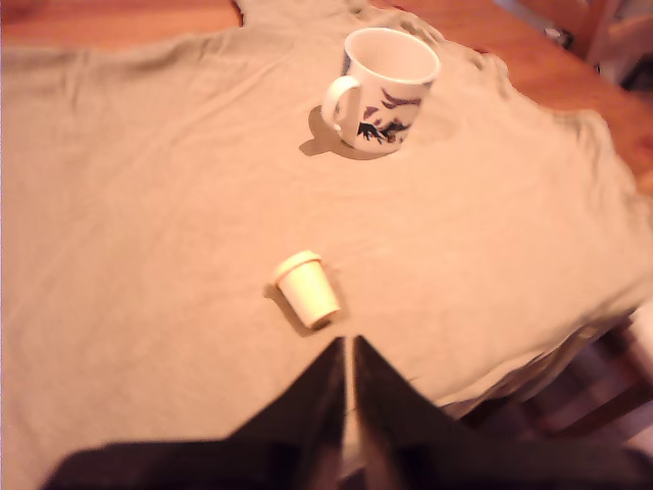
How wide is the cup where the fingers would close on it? 2.8 inches.
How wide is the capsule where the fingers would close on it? 1.2 inches.
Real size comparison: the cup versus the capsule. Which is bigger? The cup.
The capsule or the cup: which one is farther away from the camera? The cup.
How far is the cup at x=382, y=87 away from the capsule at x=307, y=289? 7.2 inches.
